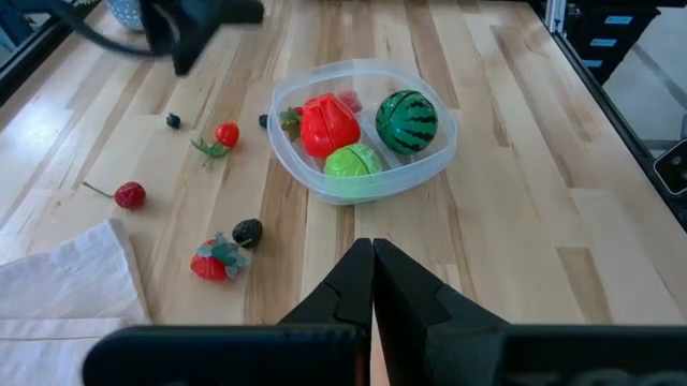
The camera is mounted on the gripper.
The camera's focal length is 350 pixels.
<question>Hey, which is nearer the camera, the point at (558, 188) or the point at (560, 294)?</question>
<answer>The point at (560, 294)</answer>
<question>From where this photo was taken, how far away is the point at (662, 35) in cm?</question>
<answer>243.9 centimeters</answer>
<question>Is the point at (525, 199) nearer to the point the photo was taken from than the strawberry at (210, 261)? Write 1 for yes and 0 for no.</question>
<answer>0</answer>
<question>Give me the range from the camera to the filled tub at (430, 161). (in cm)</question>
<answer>31.3 centimeters</answer>
